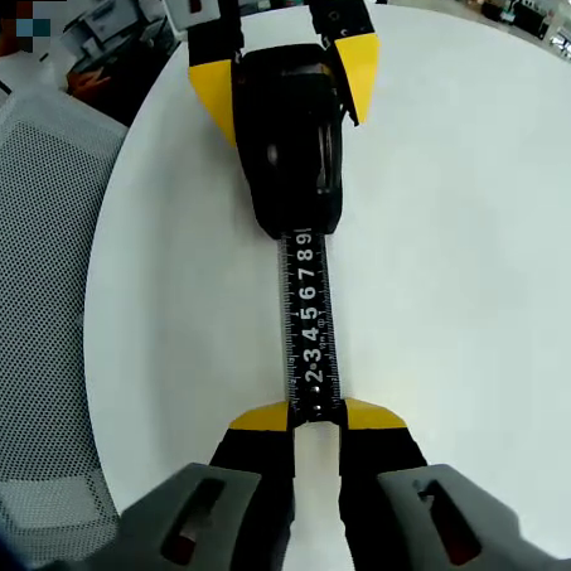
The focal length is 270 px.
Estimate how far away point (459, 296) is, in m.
0.136
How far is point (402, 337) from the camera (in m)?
0.132
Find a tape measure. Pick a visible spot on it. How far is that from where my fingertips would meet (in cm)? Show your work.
Where the fingertips would meet: at (328, 400), depth: about 12.5 cm
Tape measure: at (311, 368), depth: about 11.7 cm
Ahead = object depth - fingertip depth = 11.7 - 12.5 = -0.8 cm
Right of the fingertips: about -0.8 cm
Down from the fingertips: about -2.1 cm
Distance = sqrt(ahead^2 + right^2 + down^2) = sqrt((-0.8)^2 + (-0.8)^2 + (-2.1)^2) = 2.4 cm
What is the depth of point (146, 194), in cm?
16.7
